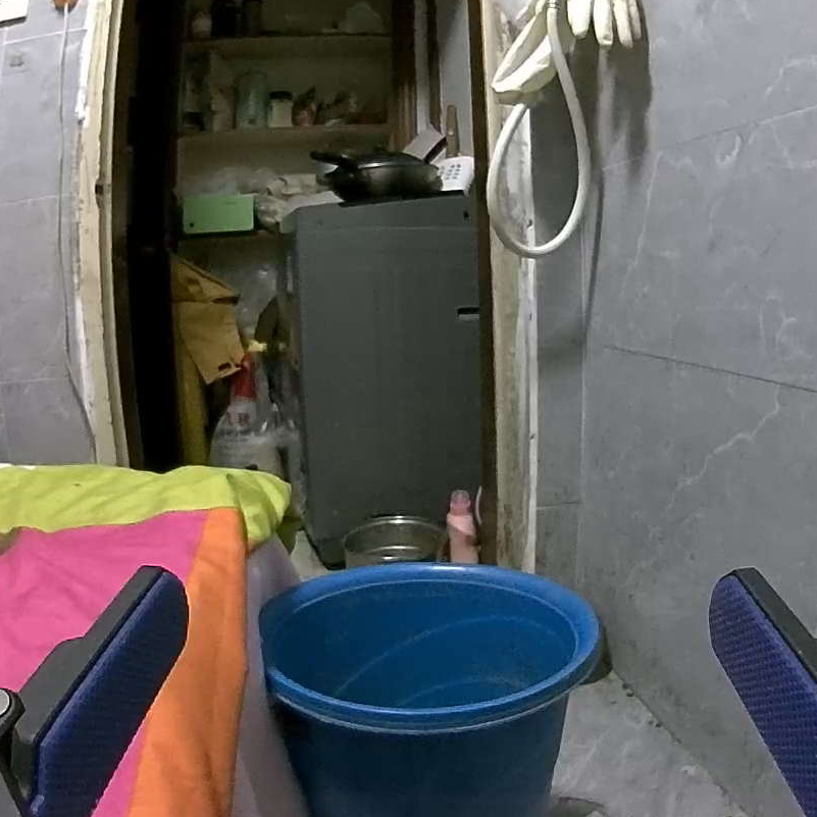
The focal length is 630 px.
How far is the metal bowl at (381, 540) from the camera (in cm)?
139.5
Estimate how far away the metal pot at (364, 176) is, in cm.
167.3
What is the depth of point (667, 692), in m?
0.837
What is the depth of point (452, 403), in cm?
145.2
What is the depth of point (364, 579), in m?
0.567
